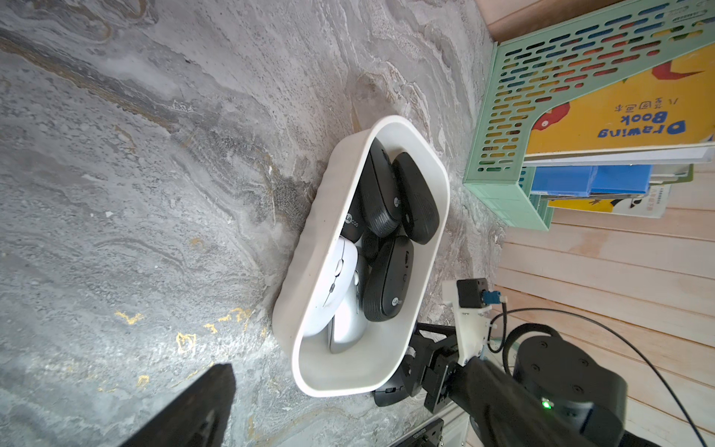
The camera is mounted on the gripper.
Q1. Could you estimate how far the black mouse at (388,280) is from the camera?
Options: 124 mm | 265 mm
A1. 265 mm

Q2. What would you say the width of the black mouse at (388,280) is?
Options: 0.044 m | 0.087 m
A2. 0.044 m

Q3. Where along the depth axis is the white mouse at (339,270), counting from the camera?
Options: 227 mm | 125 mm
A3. 227 mm

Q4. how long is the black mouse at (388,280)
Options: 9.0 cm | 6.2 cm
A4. 9.0 cm

